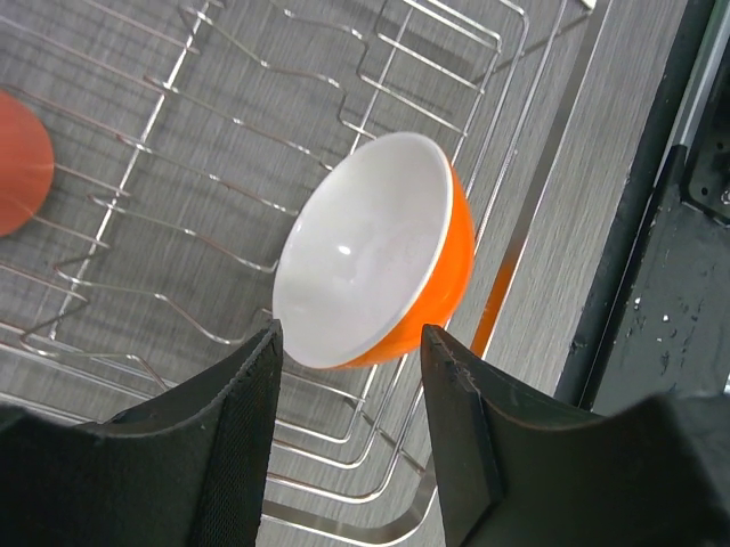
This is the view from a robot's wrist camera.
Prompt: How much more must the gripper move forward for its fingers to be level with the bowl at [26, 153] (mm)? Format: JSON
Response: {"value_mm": 98}

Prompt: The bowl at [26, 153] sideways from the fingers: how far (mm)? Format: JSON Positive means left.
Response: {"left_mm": 156}

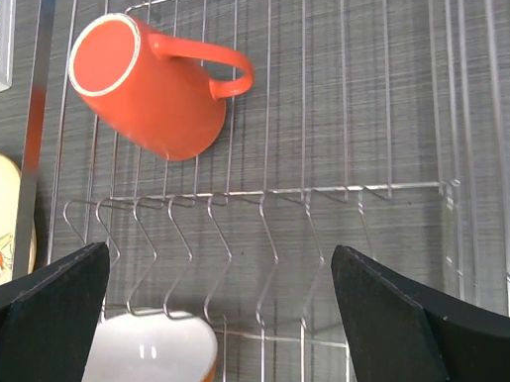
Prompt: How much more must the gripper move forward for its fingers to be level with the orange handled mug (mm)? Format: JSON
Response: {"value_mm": 130}

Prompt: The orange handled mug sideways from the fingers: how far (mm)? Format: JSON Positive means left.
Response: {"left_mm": 50}

